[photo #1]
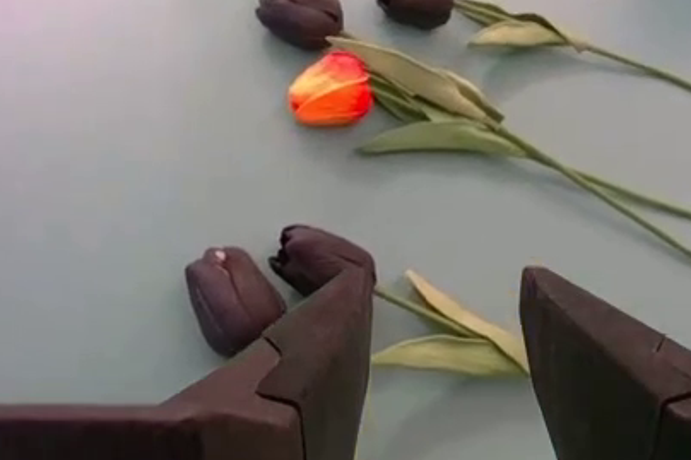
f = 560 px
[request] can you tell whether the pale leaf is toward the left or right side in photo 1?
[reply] Right
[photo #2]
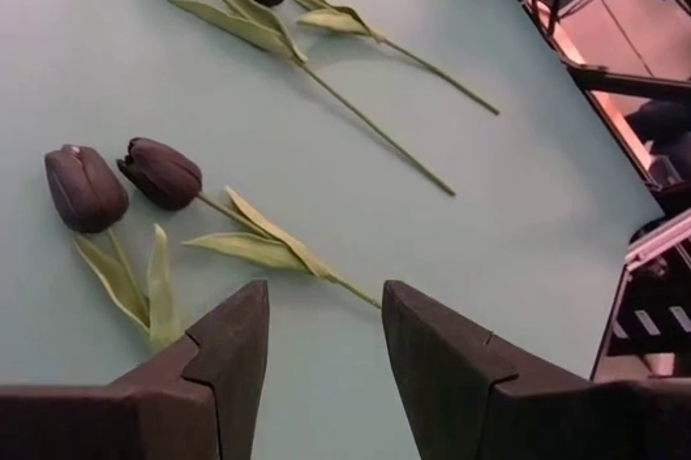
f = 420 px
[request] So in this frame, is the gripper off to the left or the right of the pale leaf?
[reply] Right
